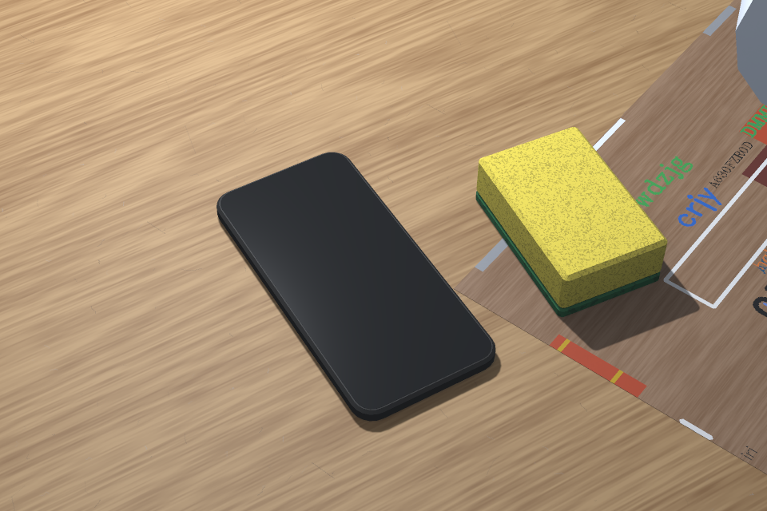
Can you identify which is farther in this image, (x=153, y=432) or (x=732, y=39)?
(x=732, y=39)

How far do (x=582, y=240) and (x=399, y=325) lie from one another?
0.096 m

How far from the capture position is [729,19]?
85.2 centimetres

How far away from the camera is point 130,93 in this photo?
80.7cm

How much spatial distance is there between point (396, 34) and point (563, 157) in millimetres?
154

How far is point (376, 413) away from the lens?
662mm

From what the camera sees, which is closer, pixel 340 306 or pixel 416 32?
pixel 340 306

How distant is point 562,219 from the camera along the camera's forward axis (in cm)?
70.9

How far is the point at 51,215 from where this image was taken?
748 mm

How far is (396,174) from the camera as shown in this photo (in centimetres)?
76.9

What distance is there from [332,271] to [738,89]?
0.856 ft

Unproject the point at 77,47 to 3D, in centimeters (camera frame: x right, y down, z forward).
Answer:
(-17.2, -11.7, 83.1)

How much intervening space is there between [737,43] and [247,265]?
25.8 centimetres

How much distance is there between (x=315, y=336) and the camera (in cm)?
68.9

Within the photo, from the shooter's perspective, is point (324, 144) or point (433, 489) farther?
point (324, 144)

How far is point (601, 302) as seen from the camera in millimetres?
712

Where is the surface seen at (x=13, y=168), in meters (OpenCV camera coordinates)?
(-0.193, -0.046, 0.769)

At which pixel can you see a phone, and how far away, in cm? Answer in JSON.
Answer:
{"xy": [355, 286], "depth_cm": 70.9}
